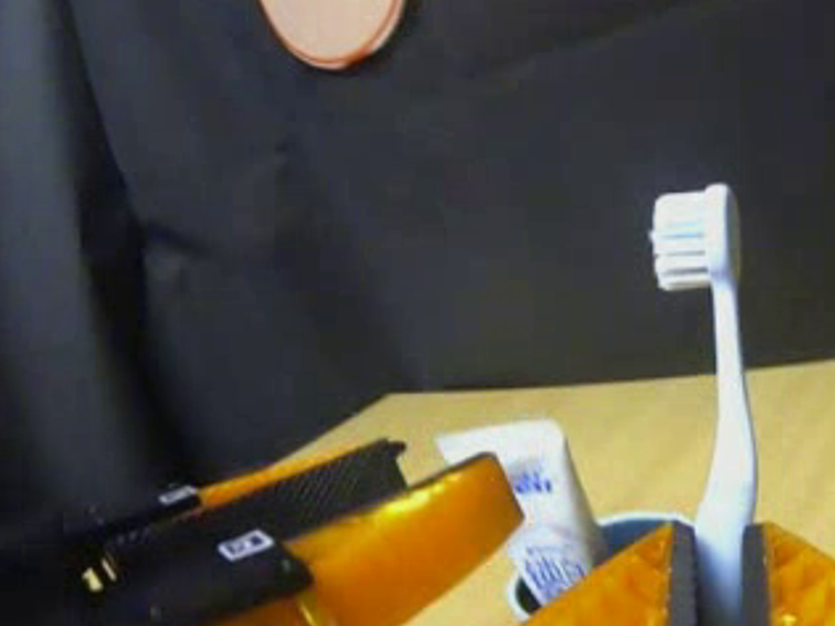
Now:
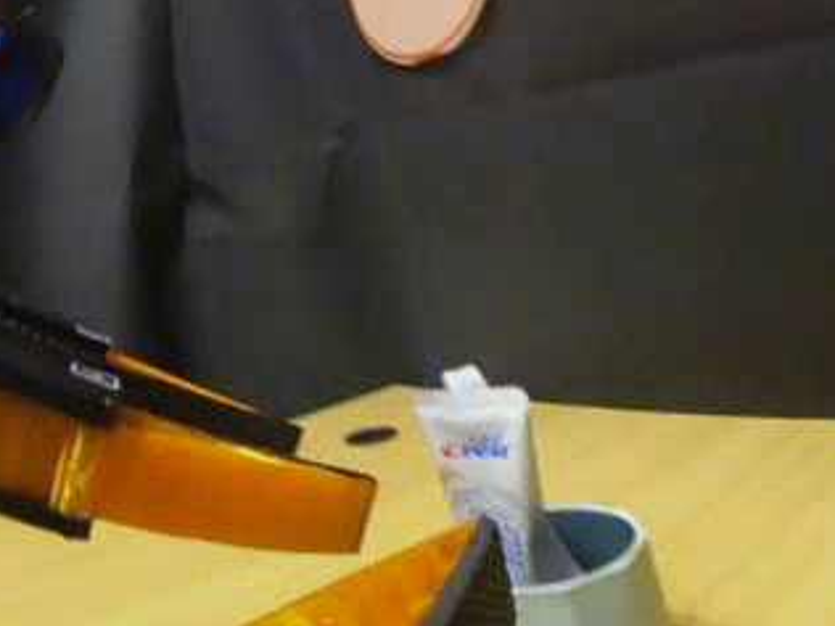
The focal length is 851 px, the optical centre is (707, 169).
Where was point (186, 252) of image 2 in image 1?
[152, 298]
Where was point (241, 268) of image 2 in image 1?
[210, 302]
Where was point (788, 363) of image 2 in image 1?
[791, 310]
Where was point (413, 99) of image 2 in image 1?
[350, 102]
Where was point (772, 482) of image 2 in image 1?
[805, 434]
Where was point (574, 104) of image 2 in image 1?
[520, 80]
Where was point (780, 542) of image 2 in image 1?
[832, 496]
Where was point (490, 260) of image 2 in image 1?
[462, 252]
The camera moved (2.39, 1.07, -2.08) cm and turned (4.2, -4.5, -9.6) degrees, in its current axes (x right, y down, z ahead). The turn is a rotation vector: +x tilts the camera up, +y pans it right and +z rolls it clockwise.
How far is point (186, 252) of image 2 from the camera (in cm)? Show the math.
Same point in image 1: (152, 298)
Lens distortion: too large to triangulate
Depth by eye ≈ 90.6 cm
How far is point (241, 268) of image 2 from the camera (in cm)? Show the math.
Same point in image 1: (210, 302)
Lens distortion: too large to triangulate
Depth by eye ≈ 88.8 cm
